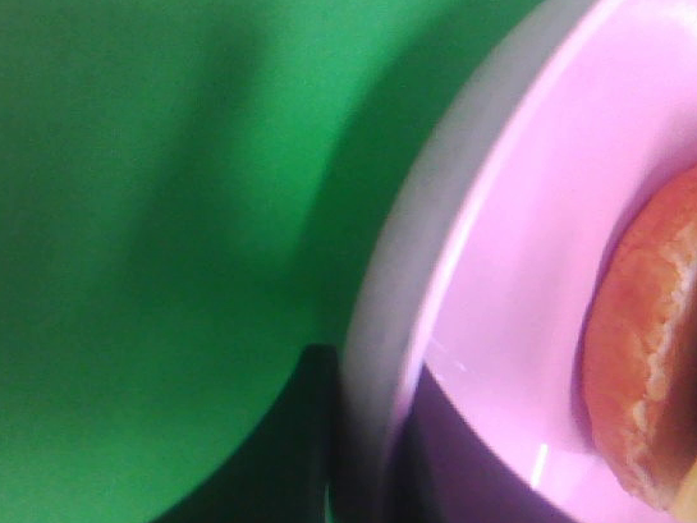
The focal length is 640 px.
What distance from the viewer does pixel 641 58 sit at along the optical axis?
0.475 feet

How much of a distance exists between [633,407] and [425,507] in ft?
0.319

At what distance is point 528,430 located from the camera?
16.1 cm

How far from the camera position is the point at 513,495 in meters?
0.073

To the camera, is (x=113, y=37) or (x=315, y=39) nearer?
(x=113, y=37)

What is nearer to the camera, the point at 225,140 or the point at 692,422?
the point at 225,140

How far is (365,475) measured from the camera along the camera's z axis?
9.5 centimetres

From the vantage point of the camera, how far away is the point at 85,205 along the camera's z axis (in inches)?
4.51

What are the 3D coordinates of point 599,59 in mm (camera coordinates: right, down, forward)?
(54, -44, 137)

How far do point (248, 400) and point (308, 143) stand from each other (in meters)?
0.058

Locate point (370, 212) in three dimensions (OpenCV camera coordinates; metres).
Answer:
(0.005, -0.012, 0.151)

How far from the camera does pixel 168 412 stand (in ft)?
0.439

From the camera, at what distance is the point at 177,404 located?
0.135 meters

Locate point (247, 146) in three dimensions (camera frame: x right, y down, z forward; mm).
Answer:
(-21, -24, 130)

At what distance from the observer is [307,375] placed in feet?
0.333

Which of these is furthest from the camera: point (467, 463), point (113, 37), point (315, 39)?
point (315, 39)

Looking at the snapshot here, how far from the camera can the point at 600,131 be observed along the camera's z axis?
0.485ft

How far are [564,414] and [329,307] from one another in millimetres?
68

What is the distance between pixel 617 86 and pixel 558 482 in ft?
0.335

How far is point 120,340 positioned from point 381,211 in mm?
65

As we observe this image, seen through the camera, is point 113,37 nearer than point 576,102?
Yes

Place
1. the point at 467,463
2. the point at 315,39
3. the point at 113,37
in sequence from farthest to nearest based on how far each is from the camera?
1. the point at 315,39
2. the point at 113,37
3. the point at 467,463

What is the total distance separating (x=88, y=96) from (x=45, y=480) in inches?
2.79
